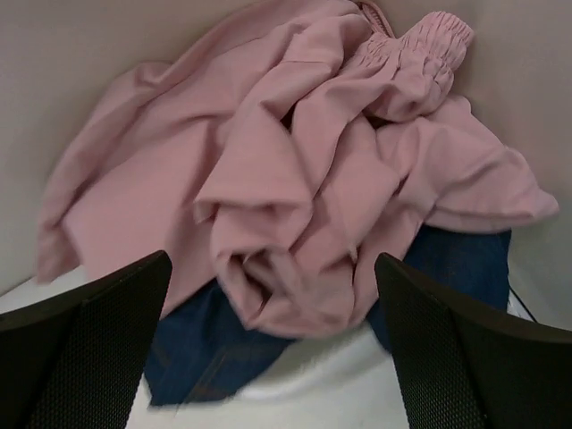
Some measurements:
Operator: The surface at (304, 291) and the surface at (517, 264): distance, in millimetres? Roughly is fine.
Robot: 288 mm or so.
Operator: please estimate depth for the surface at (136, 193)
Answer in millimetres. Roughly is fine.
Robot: Around 331 mm.
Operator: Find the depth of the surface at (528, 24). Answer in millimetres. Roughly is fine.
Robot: Approximately 218 mm.
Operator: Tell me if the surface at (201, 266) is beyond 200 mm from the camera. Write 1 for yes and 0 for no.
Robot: 1
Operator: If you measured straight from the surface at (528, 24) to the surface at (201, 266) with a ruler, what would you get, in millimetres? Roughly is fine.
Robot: Straight line: 303 mm.
